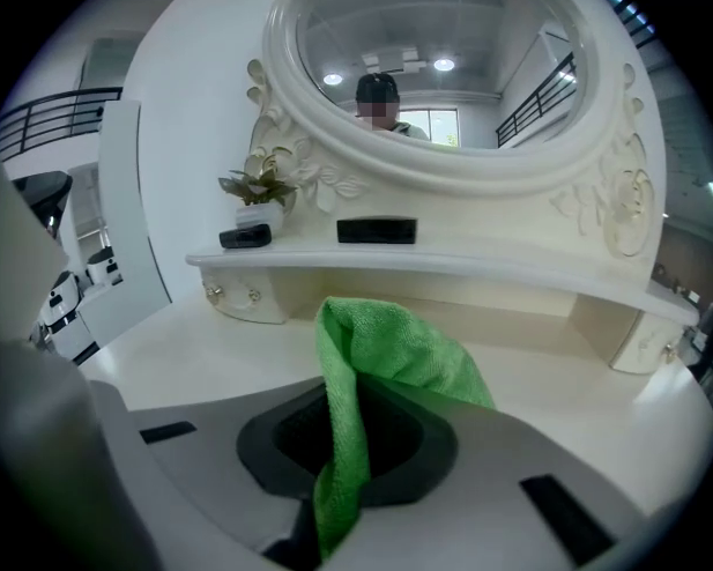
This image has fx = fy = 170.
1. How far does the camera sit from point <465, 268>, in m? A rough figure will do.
0.09 m
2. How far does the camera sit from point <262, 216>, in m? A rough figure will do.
0.18 m
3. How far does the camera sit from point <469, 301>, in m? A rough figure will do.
0.20 m
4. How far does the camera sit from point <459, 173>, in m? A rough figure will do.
0.15 m
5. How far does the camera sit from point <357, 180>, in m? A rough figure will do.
0.20 m
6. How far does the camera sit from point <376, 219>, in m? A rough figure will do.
0.13 m
